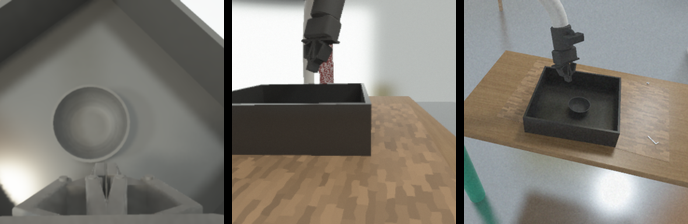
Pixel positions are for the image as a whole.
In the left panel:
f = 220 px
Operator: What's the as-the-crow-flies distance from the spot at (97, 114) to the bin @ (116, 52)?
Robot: About 8.9 centimeters apart.
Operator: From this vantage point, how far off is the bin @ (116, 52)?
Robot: 29.0 centimeters from the camera.
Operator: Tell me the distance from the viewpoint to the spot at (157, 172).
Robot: 25.5 centimeters from the camera.
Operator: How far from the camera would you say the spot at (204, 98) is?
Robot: It's 28.2 centimeters away.
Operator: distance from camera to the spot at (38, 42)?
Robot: Approximately 28.6 centimeters.
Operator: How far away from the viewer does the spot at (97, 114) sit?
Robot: 26.3 centimeters or so.
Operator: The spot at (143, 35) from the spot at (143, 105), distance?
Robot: My estimate is 9.7 centimeters.
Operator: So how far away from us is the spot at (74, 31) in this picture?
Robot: 29.4 centimeters.
